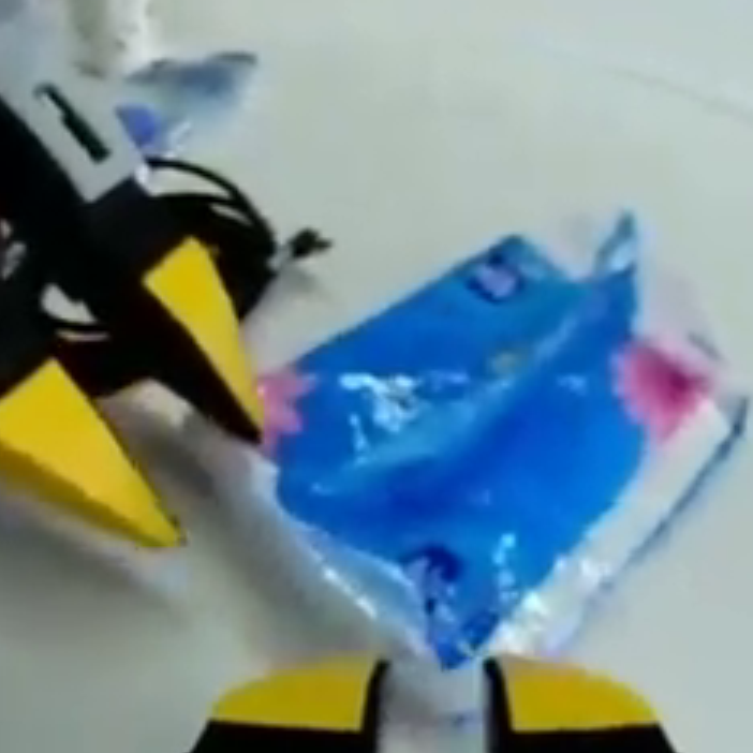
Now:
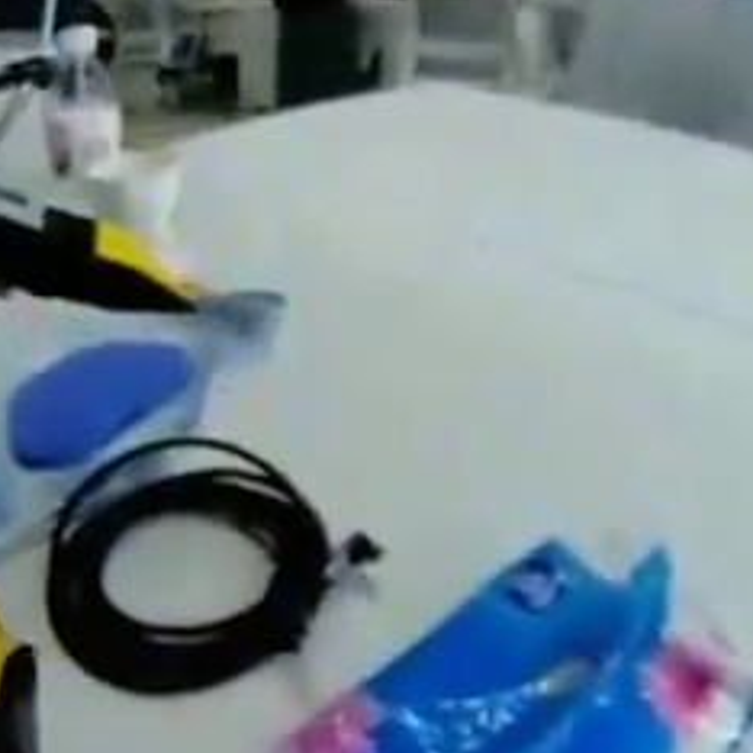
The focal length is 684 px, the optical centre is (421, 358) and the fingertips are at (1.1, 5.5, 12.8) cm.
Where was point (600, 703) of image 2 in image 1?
[559, 384]
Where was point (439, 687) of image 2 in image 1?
[376, 364]
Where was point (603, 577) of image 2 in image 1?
[570, 272]
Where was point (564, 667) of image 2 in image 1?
[520, 353]
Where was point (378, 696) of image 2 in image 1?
[306, 370]
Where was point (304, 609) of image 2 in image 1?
[242, 301]
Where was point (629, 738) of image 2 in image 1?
[592, 432]
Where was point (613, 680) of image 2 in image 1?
[574, 365]
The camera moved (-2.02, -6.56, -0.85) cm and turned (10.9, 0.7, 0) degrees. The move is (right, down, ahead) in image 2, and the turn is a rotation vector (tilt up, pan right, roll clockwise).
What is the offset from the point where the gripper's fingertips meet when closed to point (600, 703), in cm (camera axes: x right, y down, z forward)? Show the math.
Same point in image 1: (559, 384)
Lens distortion: too large to triangulate
Estimated depth ≈ 16.9 cm
Right of the camera ≈ 5.0 cm
Down from the camera ≈ 9.6 cm
Offset = (right, down, depth) - fingertips = (5.0, 9.6, 16.9) - (1.1, 5.5, 12.8) = (3.9, 4.1, 4.1) cm
Between the fingers? no
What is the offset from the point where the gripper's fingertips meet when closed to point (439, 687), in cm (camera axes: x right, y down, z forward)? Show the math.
Same point in image 1: (376, 364)
Lens distortion: too large to triangulate
Estimated depth ≈ 19.7 cm
Right of the camera ≈ 0.5 cm
Down from the camera ≈ 10.3 cm
Offset = (right, down, depth) - fingertips = (0.5, 10.3, 19.7) - (1.1, 5.5, 12.8) = (-0.6, 4.8, 6.9) cm
Between the fingers? no
